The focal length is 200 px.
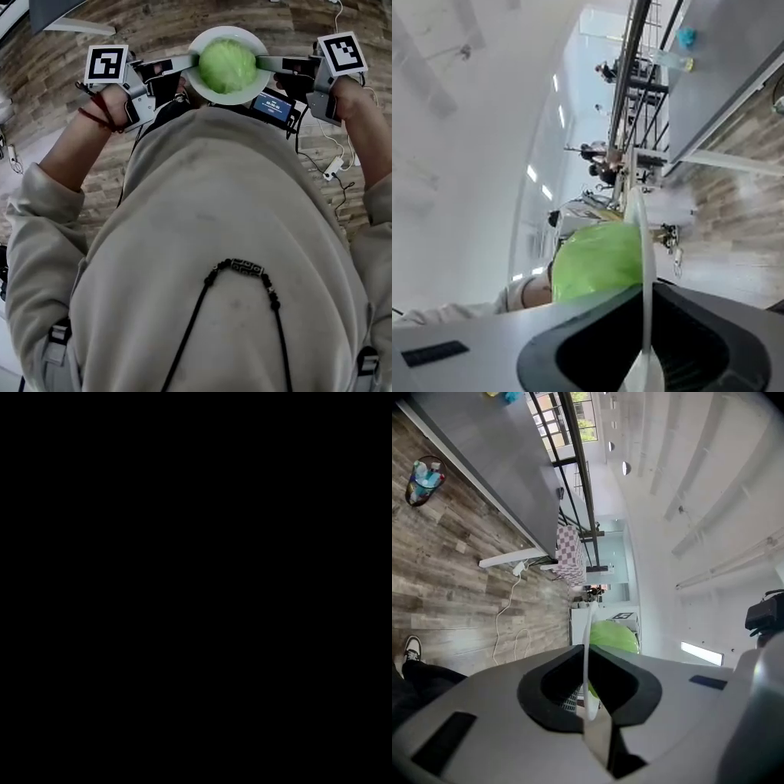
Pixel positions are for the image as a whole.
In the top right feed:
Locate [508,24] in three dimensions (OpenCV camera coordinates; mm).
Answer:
(-1589, -2900, 2973)

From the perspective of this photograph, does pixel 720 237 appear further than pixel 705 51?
Yes

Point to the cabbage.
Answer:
(594, 262)

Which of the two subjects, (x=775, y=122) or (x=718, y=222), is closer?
(x=775, y=122)

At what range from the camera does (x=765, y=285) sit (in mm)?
732

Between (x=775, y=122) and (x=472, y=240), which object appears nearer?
(x=775, y=122)

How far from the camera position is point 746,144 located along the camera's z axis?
0.980m

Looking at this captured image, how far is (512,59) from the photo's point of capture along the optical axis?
3104mm

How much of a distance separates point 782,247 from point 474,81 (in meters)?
3.956

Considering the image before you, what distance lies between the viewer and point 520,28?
310.4cm

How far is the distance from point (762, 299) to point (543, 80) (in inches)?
168.33

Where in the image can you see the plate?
(644, 252)

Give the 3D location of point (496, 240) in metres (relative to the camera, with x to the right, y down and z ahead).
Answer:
(-1.373, 0.649, 3.012)

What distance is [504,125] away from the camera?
3138 millimetres

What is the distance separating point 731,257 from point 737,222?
249 mm

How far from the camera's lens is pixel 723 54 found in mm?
386

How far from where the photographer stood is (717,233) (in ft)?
4.156

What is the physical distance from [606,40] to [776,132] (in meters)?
4.891

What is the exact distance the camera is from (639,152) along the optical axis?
1.963 meters
